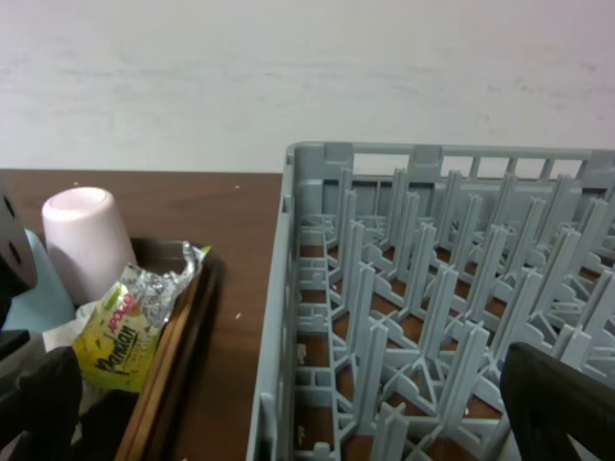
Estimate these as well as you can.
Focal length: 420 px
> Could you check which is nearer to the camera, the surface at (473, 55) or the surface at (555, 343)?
the surface at (555, 343)
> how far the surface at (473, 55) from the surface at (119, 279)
49.5 centimeters
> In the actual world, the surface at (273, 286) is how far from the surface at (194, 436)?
11.4 centimeters
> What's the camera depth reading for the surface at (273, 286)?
23.0 centimeters
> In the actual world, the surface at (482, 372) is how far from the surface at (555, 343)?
5.2 centimeters
